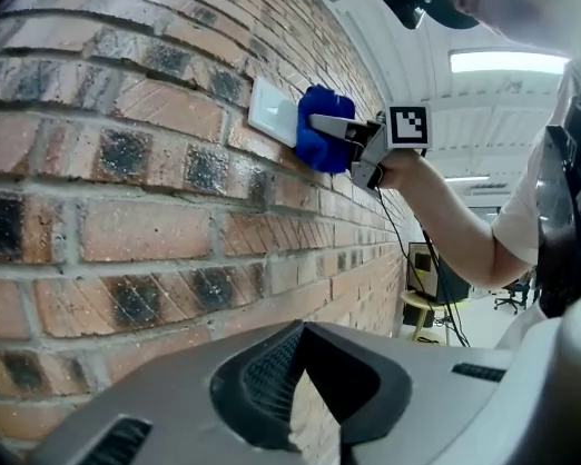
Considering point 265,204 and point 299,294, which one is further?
point 299,294

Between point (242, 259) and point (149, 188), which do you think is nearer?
point (149, 188)

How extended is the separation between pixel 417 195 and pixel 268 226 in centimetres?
24.4

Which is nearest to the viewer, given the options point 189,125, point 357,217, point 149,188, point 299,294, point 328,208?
point 149,188

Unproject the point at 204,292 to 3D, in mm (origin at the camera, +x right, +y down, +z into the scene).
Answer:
(-88, 60, 155)

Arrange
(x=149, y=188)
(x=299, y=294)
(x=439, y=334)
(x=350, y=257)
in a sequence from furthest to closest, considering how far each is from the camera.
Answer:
(x=439, y=334)
(x=350, y=257)
(x=299, y=294)
(x=149, y=188)

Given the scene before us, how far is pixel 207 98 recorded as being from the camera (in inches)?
6.03

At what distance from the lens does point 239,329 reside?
18.3cm

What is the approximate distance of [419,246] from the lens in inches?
48.75

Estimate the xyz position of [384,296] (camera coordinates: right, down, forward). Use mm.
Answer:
(524, 357, 823)

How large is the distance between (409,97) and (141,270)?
259.9 centimetres

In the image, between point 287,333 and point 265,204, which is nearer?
point 287,333

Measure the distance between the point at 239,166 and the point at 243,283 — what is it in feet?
0.454

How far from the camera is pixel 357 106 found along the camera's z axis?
1.804 ft

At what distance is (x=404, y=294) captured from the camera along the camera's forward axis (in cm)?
133.0

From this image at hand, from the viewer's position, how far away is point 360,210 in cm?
49.0

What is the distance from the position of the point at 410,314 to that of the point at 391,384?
8.766 feet

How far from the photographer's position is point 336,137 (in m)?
0.247

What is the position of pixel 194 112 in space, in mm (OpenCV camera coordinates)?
(-102, -127, 144)

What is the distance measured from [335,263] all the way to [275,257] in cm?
18.4

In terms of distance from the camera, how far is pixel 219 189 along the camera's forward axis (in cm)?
17.1

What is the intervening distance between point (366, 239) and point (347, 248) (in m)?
0.168

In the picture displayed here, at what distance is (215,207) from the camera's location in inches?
6.61
